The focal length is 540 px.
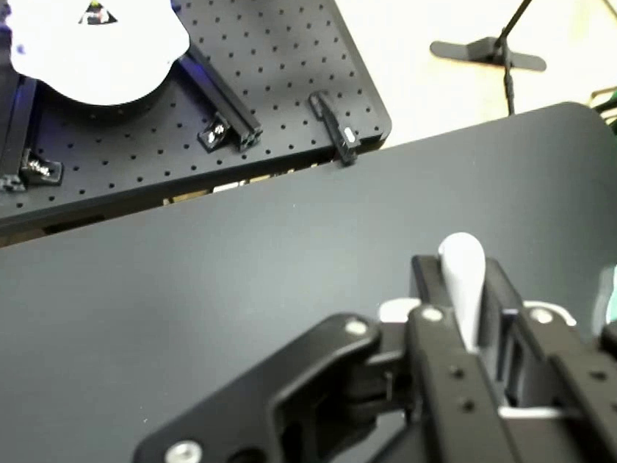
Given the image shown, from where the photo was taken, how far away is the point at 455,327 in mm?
120

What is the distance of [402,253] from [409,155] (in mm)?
139

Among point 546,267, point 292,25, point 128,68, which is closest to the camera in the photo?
point 128,68

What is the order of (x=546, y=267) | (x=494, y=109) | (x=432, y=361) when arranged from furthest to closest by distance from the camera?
(x=494, y=109) > (x=546, y=267) > (x=432, y=361)

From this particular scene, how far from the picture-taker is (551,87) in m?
1.81

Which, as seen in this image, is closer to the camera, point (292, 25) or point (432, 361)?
point (432, 361)

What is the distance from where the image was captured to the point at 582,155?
741 millimetres

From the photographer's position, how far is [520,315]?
125 millimetres

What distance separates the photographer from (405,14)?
183.1 cm

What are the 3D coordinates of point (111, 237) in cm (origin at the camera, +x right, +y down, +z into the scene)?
(-20.7, 0.6, 59.2)

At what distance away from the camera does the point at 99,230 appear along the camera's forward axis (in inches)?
23.36

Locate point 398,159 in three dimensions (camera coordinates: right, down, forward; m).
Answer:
(0.117, -0.094, 0.690)

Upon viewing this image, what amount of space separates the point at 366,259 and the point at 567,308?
26.1cm

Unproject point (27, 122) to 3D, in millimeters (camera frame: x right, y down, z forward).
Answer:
(-292, -114, 596)

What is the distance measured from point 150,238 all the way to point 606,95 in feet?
5.92

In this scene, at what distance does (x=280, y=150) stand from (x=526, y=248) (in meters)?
0.33

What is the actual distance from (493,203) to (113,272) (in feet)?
1.51

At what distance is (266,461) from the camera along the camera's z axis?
0.281 ft

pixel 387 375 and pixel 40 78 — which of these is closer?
pixel 387 375

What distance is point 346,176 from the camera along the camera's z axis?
66.7 cm

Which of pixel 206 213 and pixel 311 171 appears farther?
pixel 311 171

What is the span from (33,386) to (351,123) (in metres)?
0.46

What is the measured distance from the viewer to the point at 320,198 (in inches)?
25.58
